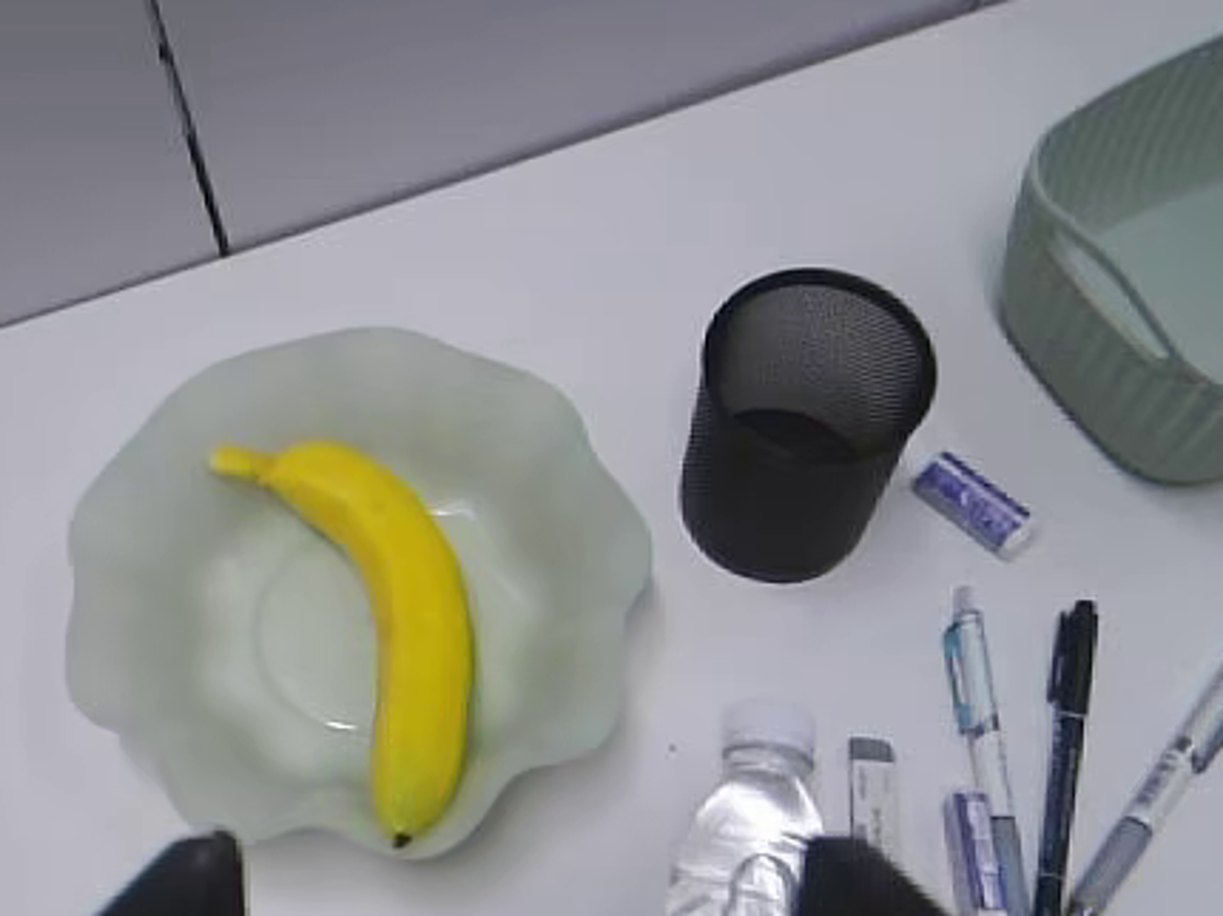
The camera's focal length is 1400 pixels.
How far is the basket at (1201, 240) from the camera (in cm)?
60.5
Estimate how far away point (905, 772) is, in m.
0.527
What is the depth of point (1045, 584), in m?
0.557
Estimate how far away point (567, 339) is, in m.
0.612
